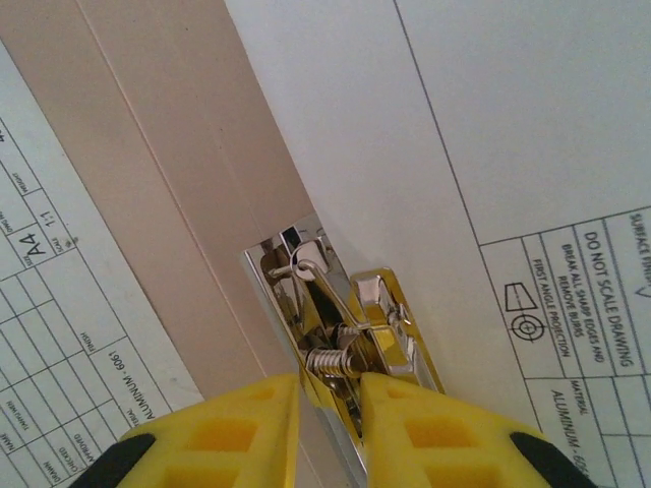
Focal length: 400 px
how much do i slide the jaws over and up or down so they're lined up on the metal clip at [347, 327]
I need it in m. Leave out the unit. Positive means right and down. [0.004, -0.013]
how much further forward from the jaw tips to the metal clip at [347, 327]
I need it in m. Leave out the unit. 0.007
